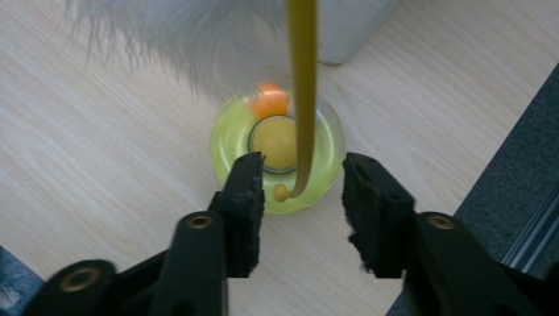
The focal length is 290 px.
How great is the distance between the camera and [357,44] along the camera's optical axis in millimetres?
210

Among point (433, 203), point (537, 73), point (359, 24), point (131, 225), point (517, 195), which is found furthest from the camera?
point (517, 195)

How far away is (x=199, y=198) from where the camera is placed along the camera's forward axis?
222 millimetres

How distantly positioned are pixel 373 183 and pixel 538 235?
3.925 feet

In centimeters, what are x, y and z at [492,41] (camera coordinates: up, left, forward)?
(10.6, -19.4, 25.9)

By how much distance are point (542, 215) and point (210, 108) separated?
117.7 cm

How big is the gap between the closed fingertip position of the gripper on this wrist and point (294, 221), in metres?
0.12

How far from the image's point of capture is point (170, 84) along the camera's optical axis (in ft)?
0.75

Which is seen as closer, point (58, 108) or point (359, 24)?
point (359, 24)

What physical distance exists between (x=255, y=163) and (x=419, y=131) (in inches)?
7.66

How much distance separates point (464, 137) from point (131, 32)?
293 millimetres

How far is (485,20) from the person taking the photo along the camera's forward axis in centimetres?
26.0

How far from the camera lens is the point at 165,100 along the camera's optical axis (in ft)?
0.74

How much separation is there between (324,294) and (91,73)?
0.25m

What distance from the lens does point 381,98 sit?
0.798 feet

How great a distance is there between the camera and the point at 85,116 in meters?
0.22

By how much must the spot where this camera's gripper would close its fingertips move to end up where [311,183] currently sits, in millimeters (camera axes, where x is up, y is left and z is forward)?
(-10, -12, 72)

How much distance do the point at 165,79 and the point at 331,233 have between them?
0.18 meters

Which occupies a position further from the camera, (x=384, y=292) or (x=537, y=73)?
(x=537, y=73)

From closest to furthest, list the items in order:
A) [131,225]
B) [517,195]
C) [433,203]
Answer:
1. [131,225]
2. [433,203]
3. [517,195]

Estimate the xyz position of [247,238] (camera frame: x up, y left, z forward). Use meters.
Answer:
(-0.022, 0.009, 0.077)

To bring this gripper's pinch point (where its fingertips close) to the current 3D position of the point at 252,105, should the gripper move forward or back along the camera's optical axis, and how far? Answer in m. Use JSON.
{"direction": "forward", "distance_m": 0.067}

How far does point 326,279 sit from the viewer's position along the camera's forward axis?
8.79 inches

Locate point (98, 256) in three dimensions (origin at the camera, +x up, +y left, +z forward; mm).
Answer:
(-73, 134, 211)

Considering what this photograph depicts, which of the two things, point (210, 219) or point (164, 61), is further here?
point (164, 61)

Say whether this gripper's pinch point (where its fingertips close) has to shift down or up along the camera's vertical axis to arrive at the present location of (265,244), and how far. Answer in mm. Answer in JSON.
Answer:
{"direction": "down", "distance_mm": 61}

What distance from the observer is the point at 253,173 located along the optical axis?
9.1 centimetres
